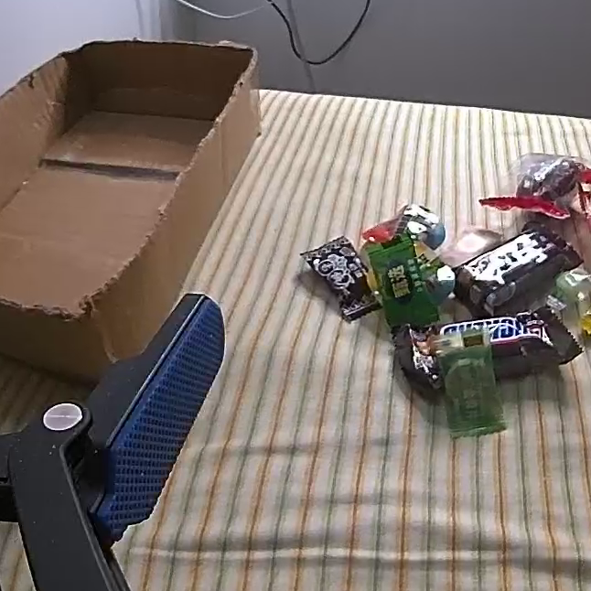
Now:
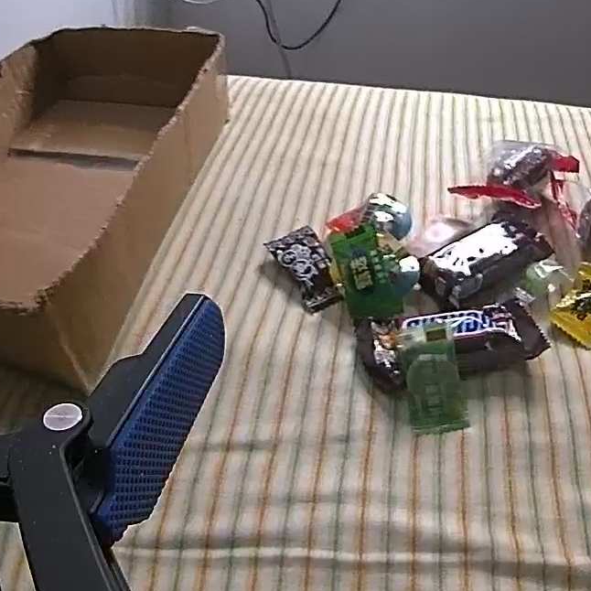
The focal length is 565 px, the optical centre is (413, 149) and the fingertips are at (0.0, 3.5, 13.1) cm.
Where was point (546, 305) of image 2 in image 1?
[577, 312]
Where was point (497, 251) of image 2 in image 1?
[529, 260]
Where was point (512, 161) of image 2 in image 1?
[542, 173]
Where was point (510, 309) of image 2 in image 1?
[543, 316]
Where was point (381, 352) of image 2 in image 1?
[420, 358]
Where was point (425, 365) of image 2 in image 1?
[463, 370]
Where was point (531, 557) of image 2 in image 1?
[567, 554]
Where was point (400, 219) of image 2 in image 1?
[433, 229]
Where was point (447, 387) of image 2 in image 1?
[483, 391]
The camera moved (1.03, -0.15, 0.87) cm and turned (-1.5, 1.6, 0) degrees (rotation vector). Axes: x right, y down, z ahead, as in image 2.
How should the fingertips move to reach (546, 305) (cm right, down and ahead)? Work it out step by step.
Same point in image 1: (577, 312)
Lens distortion: too large to triangulate
Depth by eye: about 28.1 cm
Right of the camera: about 6.9 cm
Down from the camera: about 8.1 cm
Offset = (right, down, depth) - fingertips = (6.9, 8.1, 28.1) - (0.0, 3.5, 13.1) = (6.9, 4.6, 15.0) cm
Between the fingers? no
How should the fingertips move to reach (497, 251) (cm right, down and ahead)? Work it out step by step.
Same point in image 1: (529, 260)
Lens distortion: too large to triangulate
Depth by eye: about 28.5 cm
Right of the camera = (x - centre x) * depth / focal length = (497 - 413) * 28.5 / 565 = 4.2 cm
Down from the camera = (y - centre y) * depth / focal length = (251 - 149) * 28.5 / 565 = 5.1 cm
Offset = (right, down, depth) - fingertips = (4.2, 5.1, 28.5) - (0.0, 3.5, 13.1) = (4.2, 1.6, 15.4) cm
Between the fingers? no
